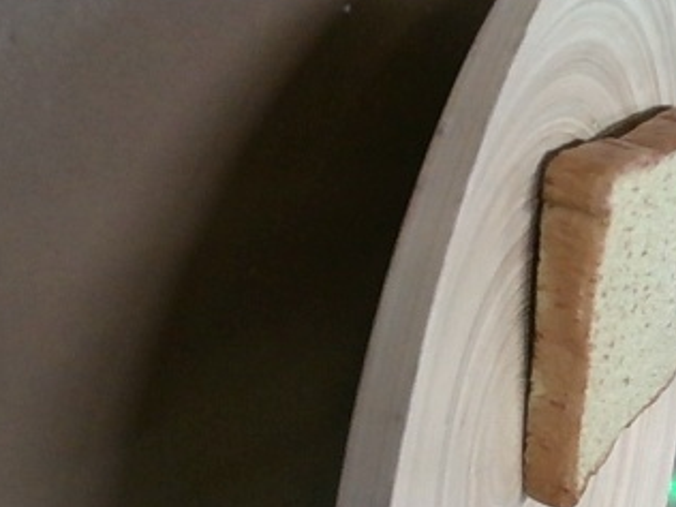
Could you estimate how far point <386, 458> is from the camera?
~109 mm
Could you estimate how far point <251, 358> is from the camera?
~166 mm
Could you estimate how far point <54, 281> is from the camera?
~121 mm
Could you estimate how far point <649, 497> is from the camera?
~344 mm
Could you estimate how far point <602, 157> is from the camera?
~193 mm
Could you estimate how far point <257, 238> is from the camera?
~158 mm
